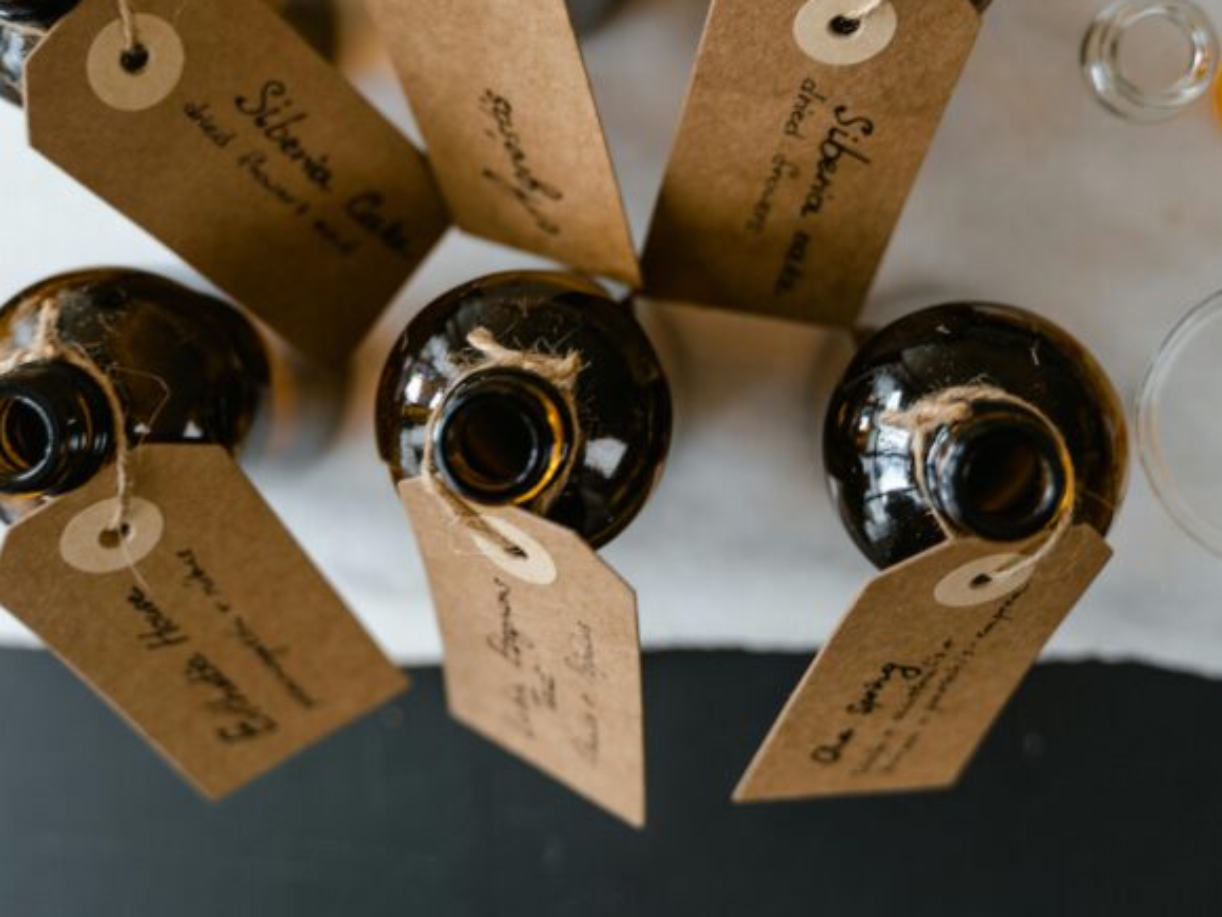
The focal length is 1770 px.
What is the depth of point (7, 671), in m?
0.450
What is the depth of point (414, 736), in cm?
43.6
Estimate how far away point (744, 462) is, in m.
0.396
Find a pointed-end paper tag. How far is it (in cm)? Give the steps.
Pixel: (237, 146)
Edge pixels: (76, 7), (395, 289)
Size in the image = sqrt((395 - 76)^2 + (289 - 7)^2) = 426 px
Actual size: about 8.0 cm
Distance = focal length * actual size / size in the image = 1770 * 8.0 / 426 = 33.2 cm
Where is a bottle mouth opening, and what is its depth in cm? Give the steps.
Pixel: (999, 475)
Edge pixels: (925, 471), (1071, 479)
Size in the image = sqrt((1071 - 925)^2 + (479 - 471)^2) = 146 px
Actual size: about 2.3 cm
Distance = focal length * actual size / size in the image = 1770 * 2.3 / 146 = 27.9 cm
